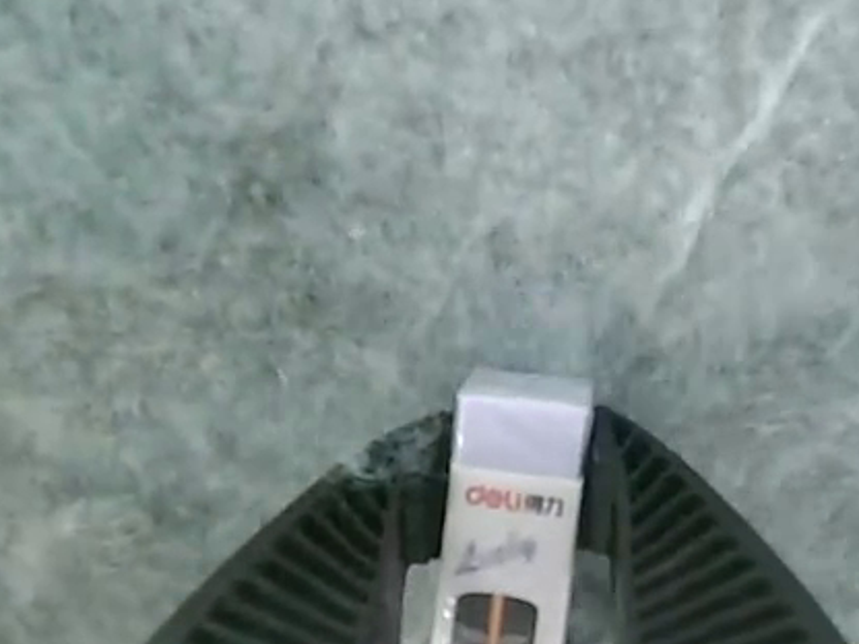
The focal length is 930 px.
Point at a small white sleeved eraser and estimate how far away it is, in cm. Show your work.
Location: (504, 564)
Edge pixels: (440, 578), (571, 592)
Size in the image = sqrt((571 - 440)^2 + (592 - 578)^2) = 132 px
Real size ≈ 1.7 cm
Distance = focal length * real size / size in the image = 930 * 1.7 / 132 = 12.0 cm
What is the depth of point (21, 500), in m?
0.151
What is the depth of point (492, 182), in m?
0.145
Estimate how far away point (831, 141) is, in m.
0.143
